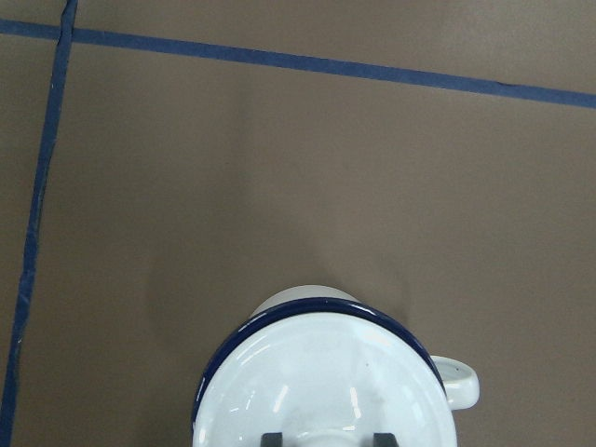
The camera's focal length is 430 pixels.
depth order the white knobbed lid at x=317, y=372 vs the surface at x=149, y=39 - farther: The surface at x=149, y=39.
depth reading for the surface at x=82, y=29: 29.1 centimetres.
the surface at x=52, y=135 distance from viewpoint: 28.8 centimetres.
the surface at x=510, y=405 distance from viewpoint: 28.7 centimetres.
